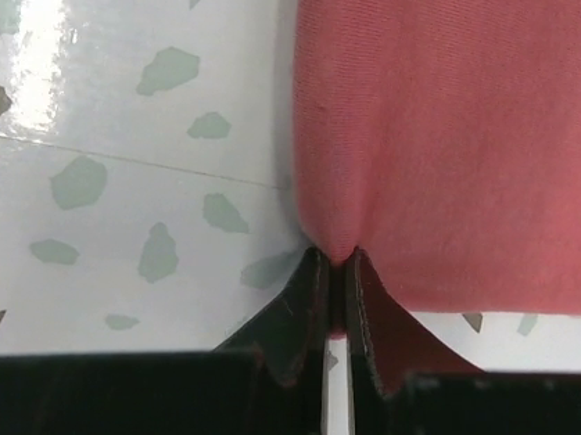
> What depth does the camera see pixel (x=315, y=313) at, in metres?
0.101 meters
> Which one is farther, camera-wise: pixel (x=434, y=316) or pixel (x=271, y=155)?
pixel (x=434, y=316)
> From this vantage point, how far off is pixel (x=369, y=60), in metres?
0.124 meters
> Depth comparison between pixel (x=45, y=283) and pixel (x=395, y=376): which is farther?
pixel (x=45, y=283)
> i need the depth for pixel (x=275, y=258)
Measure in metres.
0.152 meters
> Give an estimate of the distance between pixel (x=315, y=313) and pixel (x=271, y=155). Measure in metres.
0.053 meters
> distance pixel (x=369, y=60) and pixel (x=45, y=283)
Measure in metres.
0.101 meters
